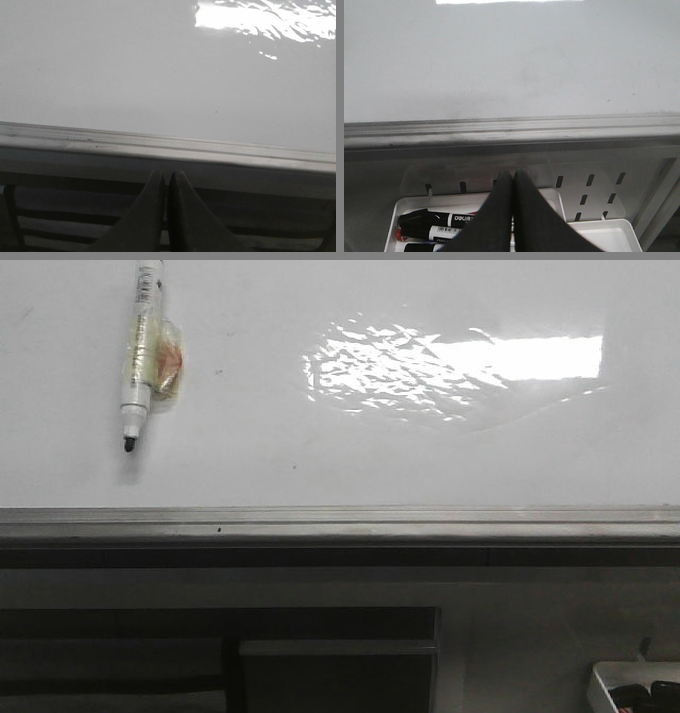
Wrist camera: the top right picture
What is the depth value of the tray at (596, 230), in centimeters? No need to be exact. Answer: 39 cm
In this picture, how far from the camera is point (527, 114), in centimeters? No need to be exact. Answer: 21 cm
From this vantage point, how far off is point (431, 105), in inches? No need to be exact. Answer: 8 in
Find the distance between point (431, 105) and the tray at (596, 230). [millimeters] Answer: 317 mm
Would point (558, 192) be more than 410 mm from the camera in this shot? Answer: no
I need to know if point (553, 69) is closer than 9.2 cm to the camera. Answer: no
